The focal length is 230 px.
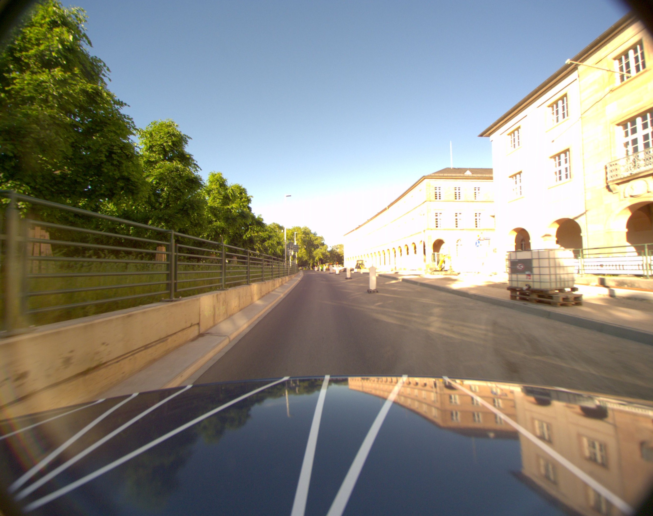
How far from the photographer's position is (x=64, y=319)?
112 inches

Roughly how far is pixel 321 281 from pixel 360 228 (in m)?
56.9

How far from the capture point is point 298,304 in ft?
29.2

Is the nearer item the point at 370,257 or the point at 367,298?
the point at 367,298

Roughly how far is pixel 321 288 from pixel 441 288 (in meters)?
6.54

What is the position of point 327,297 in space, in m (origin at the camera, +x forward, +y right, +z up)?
(10.18, 0.00, -1.64)

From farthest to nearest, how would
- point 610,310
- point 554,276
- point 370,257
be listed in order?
point 370,257, point 610,310, point 554,276

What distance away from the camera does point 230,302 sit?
6.01 m

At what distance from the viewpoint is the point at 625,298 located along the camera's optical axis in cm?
791

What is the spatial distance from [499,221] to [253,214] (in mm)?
25150

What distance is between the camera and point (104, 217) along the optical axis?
16343 mm

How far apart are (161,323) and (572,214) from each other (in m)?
21.5

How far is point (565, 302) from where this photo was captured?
223 inches

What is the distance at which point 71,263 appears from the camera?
2.39 m

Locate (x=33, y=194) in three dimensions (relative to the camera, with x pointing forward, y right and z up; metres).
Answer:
(7.91, -10.14, 2.28)

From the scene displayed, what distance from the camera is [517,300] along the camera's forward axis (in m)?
6.64

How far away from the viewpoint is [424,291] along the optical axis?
1095cm

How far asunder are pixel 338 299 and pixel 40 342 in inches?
313

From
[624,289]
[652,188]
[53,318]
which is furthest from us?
[652,188]

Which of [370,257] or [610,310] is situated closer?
[610,310]

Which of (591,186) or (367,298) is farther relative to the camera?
(591,186)

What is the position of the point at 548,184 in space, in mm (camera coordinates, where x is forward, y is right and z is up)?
(15962, 15365, 5295)

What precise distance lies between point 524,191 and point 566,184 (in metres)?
3.04
